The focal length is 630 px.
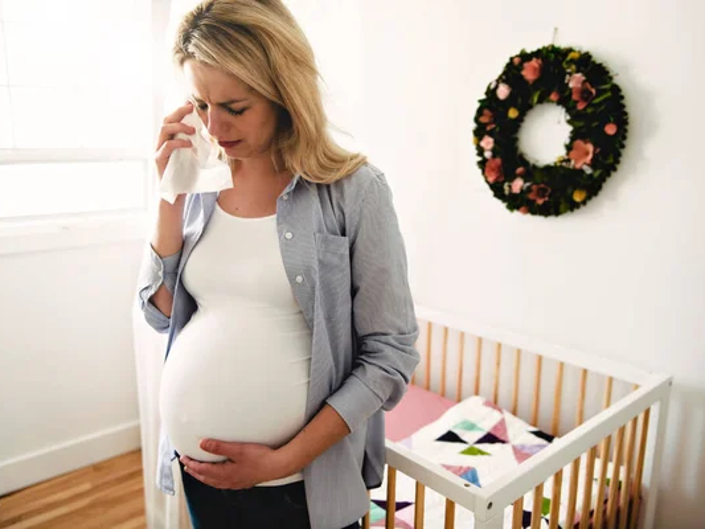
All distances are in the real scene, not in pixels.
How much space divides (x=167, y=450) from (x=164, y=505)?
677 mm

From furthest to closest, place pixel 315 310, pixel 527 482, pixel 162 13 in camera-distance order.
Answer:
pixel 162 13, pixel 527 482, pixel 315 310

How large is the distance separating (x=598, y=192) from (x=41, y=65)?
1.84 metres

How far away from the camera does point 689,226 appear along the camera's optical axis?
1.59 meters

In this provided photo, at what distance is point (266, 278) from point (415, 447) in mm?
1059

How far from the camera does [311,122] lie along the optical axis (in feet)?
3.14

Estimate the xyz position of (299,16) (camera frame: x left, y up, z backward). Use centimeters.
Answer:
(19, 90, -228)

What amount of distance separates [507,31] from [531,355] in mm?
1004

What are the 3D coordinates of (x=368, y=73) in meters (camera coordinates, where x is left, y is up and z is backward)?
(-0.06, 0.72, -2.36)

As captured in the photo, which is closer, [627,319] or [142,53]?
[627,319]

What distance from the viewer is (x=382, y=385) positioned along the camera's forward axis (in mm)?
975

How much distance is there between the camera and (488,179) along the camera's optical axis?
195 cm

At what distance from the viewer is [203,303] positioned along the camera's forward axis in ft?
3.45

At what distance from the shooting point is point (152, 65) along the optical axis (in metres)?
2.08

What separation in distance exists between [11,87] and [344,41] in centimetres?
117

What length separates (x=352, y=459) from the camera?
1.03m

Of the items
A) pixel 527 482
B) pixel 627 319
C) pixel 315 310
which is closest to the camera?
pixel 315 310

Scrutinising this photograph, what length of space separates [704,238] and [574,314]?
0.42m

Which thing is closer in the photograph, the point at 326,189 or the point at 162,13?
the point at 326,189

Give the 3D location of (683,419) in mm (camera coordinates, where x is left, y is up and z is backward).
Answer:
(-876, -412, -1669)

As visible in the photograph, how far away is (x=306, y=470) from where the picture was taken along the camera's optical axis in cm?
99

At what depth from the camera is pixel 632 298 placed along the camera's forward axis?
1.72 m

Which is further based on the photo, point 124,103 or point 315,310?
point 124,103
